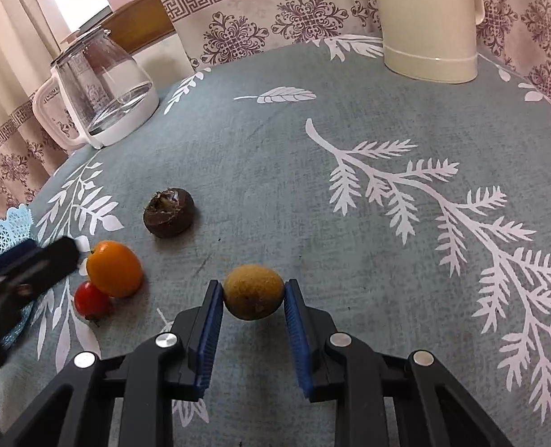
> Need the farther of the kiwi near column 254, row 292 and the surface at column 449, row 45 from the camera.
The surface at column 449, row 45 is further.
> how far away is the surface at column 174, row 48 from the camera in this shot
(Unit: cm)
It's 48.7 cm away.
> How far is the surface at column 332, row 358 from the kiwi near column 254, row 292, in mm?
The distance is about 47 mm.
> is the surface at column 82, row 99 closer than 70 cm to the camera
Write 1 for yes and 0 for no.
1
